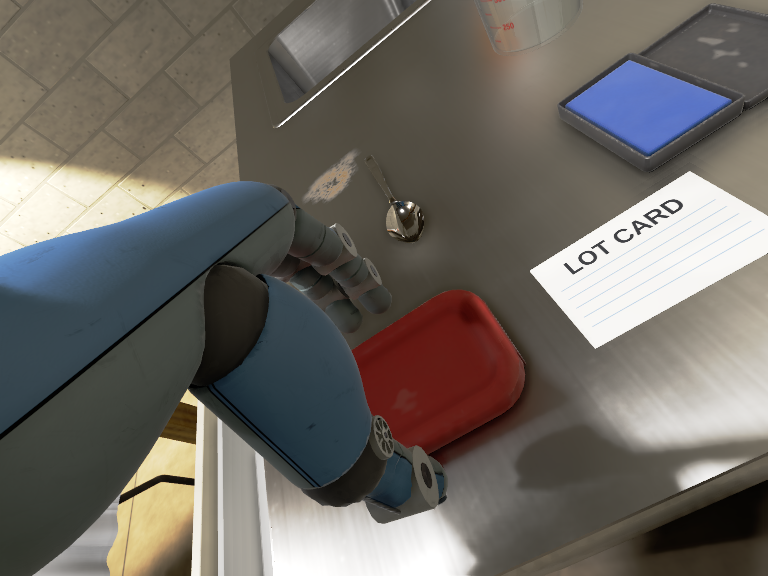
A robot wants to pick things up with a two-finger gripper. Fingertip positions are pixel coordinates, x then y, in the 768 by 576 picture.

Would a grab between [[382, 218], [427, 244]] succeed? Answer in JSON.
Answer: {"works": true}

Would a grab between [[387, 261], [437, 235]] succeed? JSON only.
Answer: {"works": false, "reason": "slips"}

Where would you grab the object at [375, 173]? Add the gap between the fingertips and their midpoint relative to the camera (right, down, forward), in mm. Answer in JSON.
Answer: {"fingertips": [[381, 205], [402, 191]], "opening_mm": 28, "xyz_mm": [9, -98, 416]}

